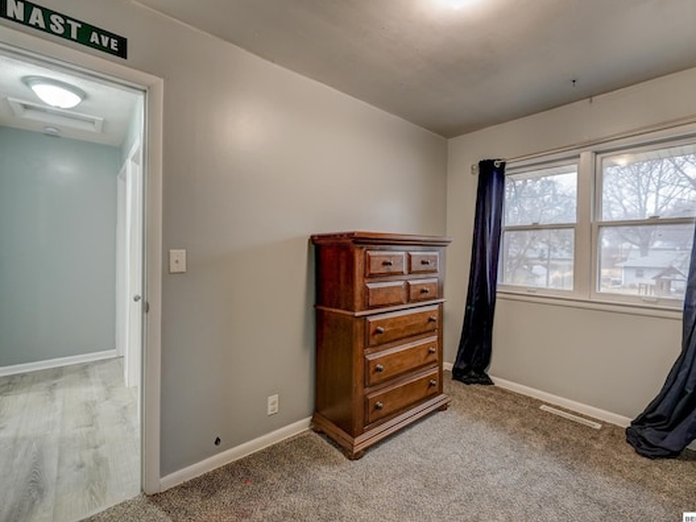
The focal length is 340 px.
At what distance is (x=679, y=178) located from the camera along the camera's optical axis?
7.01 feet

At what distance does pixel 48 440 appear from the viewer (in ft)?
7.24

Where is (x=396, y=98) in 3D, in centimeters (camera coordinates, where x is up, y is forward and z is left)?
(124, 253, -37)

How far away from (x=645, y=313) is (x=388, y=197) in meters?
1.99

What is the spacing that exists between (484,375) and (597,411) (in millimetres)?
862

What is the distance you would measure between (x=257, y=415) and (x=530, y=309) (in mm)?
2305

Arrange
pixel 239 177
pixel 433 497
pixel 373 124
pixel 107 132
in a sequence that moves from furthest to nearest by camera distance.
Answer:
1. pixel 107 132
2. pixel 373 124
3. pixel 239 177
4. pixel 433 497

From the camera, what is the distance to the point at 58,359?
3.60 m

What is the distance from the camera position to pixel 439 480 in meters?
1.78

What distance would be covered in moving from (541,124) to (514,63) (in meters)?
0.91

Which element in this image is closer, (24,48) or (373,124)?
(24,48)

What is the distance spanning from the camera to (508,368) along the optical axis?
2.96 metres

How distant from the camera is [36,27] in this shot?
1.38 m

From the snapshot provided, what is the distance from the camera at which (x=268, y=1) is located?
61.7 inches

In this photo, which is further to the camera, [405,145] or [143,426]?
[405,145]

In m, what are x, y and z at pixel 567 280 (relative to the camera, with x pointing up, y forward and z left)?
(-0.15, 2.66, -1.78)

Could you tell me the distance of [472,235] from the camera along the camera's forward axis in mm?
3173

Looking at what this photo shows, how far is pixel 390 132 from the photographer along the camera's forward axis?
2810 mm

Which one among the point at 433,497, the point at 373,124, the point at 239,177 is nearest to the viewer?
the point at 433,497

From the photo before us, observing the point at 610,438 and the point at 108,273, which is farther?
the point at 108,273

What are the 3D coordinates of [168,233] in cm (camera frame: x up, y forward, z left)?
(14, 172, 90)

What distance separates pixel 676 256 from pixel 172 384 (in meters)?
3.17

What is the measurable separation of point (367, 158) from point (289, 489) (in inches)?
87.0
